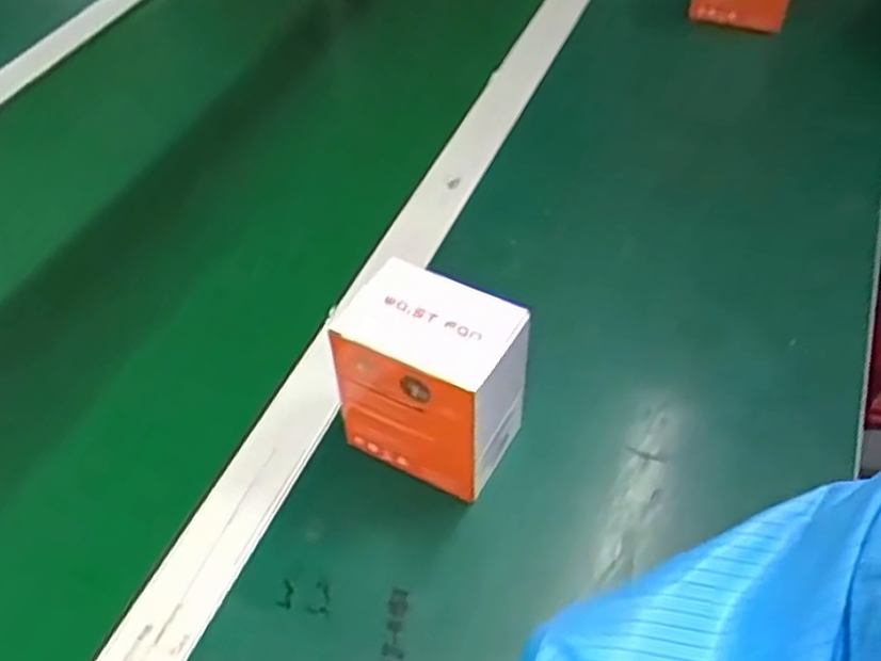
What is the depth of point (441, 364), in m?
0.436
